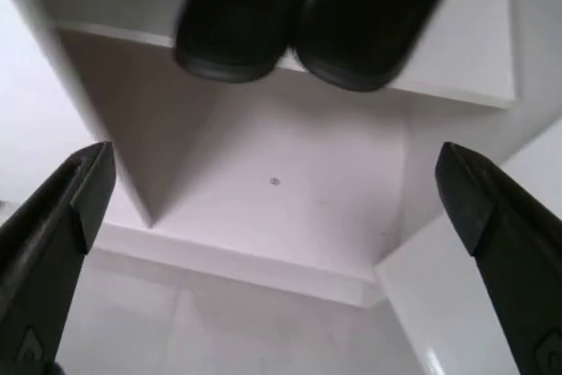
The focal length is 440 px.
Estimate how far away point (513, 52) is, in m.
0.261
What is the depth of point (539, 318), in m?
0.084
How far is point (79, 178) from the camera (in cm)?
10.4
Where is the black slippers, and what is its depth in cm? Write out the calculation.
Location: (305, 6)
Opposite edges: (179, 15), (431, 15)
Apparent size = 431 − 179 = 252 px
Physical size ≈ 15.3 cm
Distance from the camera = focal length × physical size ÷ apparent size = 440 × 15.3 ÷ 252 = 26.7 cm
